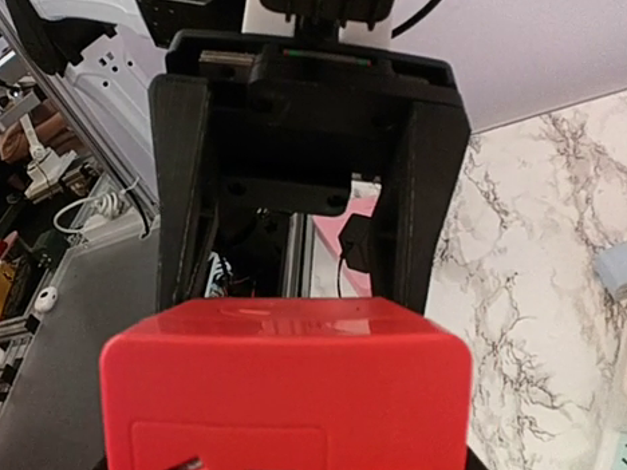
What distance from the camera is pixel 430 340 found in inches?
2.71

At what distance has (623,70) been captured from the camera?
1.929 ft

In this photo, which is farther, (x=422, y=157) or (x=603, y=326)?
(x=603, y=326)

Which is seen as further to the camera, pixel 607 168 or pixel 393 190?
pixel 607 168

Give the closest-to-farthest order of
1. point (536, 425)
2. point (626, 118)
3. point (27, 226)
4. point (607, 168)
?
1. point (536, 425)
2. point (607, 168)
3. point (626, 118)
4. point (27, 226)

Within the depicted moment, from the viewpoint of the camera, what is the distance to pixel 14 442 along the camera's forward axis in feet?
1.733

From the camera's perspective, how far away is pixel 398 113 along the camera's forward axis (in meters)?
0.144

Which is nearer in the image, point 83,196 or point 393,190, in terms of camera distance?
point 393,190

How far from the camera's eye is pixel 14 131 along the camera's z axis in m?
1.177

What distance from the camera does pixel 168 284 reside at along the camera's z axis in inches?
4.67

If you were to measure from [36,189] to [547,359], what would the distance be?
4.395 ft

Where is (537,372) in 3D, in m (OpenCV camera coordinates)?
(0.192, 0.116, 0.351)

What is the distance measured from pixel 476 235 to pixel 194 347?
1.519ft

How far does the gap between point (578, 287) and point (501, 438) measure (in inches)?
6.30

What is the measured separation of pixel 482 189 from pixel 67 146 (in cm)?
126.3

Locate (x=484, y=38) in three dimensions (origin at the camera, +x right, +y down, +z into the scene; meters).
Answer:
(0.244, -0.271, 0.580)

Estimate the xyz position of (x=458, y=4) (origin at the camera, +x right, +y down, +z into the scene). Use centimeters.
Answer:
(20.1, -30.6, 55.1)

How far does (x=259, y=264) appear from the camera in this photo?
57.1 cm

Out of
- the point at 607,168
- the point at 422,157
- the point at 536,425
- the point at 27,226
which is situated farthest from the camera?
the point at 27,226

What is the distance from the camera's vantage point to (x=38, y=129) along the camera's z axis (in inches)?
47.52

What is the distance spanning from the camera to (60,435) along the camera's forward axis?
50.9 cm

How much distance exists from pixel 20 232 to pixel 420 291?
10.809 feet

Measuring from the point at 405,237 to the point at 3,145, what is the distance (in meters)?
1.446
